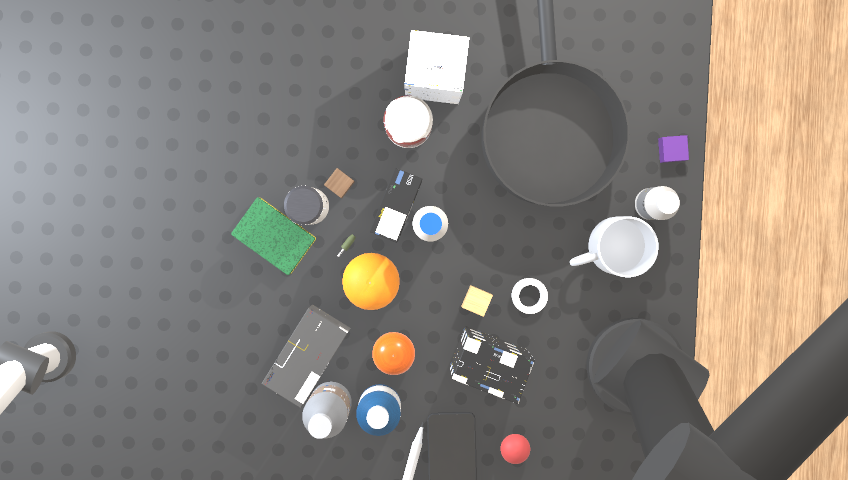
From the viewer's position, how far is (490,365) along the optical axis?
5.864 ft

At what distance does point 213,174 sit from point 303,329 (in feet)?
0.882

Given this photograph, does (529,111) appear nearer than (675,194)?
No

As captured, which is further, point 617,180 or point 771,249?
point 771,249

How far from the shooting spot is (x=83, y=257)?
1930 millimetres

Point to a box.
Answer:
(396,205)

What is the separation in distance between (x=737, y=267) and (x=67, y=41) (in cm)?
137.7

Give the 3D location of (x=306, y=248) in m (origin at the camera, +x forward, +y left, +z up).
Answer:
(1.905, 0.168, -0.012)

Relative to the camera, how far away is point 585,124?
1.928m

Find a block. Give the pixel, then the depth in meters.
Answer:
[673,149], 1.899 meters

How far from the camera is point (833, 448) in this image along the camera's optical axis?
103.84 inches

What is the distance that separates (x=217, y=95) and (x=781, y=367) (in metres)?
0.951

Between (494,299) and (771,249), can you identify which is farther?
(771,249)

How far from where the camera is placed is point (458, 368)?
1787 mm

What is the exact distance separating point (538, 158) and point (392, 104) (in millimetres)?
245

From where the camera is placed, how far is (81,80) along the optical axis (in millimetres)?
1926

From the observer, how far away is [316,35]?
6.325ft

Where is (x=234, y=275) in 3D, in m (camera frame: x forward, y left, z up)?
(1.932, 0.274, -0.051)

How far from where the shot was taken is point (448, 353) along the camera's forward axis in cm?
193.6
